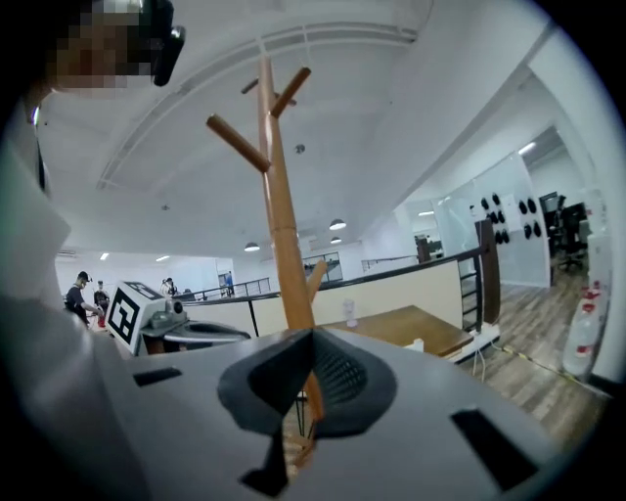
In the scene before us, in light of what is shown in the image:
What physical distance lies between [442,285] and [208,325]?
1.455 meters

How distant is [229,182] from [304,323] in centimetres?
388.4

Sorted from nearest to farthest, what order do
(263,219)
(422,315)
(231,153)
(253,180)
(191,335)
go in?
1. (191,335)
2. (422,315)
3. (231,153)
4. (253,180)
5. (263,219)

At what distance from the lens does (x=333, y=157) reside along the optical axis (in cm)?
298.4

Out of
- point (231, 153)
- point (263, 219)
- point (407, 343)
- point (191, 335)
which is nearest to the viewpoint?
point (191, 335)

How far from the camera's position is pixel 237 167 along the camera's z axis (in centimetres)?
268.4

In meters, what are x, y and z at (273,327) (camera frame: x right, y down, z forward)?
(-0.339, 0.623, 1.130)

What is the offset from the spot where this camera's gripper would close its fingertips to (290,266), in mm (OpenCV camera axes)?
(-20, -37, 56)

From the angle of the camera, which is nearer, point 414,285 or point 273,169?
point 273,169

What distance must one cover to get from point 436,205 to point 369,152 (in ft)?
7.987

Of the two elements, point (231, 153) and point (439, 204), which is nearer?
point (231, 153)

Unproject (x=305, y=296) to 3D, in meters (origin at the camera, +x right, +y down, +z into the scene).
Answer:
(-0.010, 0.051, 0.164)

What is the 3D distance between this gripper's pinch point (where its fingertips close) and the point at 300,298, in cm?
5.5

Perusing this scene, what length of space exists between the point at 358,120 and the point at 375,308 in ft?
10.099

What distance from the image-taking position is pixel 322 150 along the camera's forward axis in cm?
275.8

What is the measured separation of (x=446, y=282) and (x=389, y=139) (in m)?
2.646

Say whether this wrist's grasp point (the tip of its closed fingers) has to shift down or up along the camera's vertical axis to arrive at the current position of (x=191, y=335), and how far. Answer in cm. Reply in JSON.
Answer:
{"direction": "down", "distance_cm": 4.8}

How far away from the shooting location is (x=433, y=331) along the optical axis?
0.585m

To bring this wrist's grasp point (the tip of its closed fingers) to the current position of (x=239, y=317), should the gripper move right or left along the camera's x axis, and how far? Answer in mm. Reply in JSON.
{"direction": "left", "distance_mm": 664}

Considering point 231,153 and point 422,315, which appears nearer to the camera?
point 422,315

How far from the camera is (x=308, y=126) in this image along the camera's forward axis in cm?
215.8

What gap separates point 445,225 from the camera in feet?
10.763

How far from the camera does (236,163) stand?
2.580 metres

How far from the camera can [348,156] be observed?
9.927ft

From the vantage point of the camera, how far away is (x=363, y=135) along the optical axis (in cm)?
248.6

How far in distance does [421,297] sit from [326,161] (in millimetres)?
3280

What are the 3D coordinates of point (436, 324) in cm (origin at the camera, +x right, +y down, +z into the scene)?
(67.8, 39.9, 63.3)
